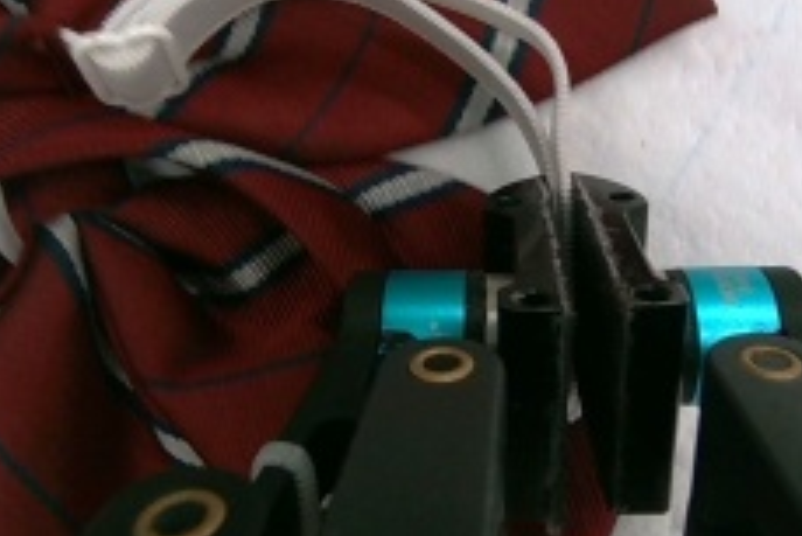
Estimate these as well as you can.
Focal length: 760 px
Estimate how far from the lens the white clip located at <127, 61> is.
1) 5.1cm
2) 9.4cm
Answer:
2) 9.4cm
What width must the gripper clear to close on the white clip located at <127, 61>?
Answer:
1.2cm.
